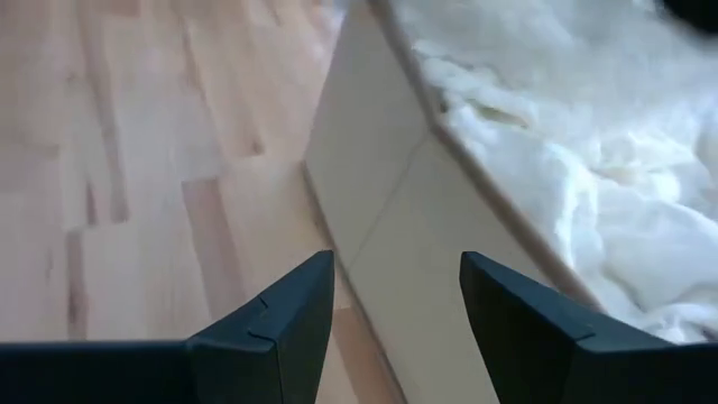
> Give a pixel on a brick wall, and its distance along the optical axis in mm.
I don't see any brick wall in this image.
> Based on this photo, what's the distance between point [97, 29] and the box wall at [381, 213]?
roughly 391 millimeters
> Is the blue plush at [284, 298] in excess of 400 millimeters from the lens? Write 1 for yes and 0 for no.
I can't tell, because I don't see any blue plush.
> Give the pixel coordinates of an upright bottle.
There isn't an upright bottle in this view.
